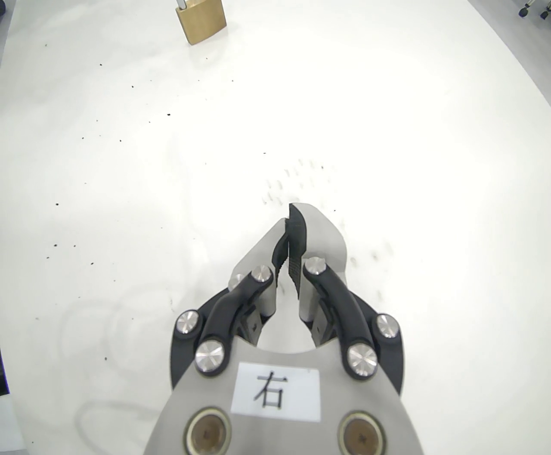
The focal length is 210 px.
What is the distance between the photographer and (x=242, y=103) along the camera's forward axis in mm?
180

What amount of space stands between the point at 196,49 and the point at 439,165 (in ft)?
0.82

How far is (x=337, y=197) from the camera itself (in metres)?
0.16

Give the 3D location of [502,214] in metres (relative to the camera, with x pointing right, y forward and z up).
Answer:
(0.180, 0.158, 0.001)

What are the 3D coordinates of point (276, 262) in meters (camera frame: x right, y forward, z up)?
(-0.001, 0.097, -0.021)

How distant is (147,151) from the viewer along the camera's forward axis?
17.0 centimetres

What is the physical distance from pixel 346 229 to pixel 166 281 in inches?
5.38

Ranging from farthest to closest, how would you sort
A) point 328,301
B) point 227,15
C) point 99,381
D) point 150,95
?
point 227,15
point 150,95
point 99,381
point 328,301

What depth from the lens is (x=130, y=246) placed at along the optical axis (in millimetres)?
151

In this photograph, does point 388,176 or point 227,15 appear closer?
point 388,176

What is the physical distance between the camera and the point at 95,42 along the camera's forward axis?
20.2 centimetres

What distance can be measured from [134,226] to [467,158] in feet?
0.91

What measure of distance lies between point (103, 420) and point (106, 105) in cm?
25.9

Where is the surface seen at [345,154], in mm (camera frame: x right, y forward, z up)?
(53, 167, 51)

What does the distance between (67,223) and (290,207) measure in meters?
0.19

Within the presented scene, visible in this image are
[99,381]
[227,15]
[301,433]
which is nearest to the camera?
[301,433]

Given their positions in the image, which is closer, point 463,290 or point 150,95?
point 463,290

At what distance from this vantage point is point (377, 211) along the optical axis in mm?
156

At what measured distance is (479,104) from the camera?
183mm

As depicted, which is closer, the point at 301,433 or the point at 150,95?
the point at 301,433

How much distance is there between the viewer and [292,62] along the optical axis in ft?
0.62

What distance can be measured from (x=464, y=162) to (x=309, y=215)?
15.8 cm

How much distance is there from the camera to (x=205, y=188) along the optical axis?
0.527 ft
